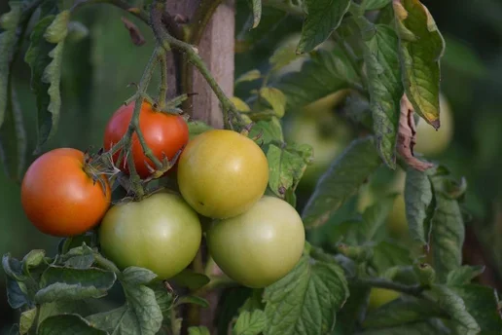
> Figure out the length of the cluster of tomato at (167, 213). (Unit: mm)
Approx. 169 mm.
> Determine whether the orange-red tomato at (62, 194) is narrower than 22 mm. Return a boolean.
False
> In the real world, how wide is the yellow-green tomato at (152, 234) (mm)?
Approx. 61 mm.
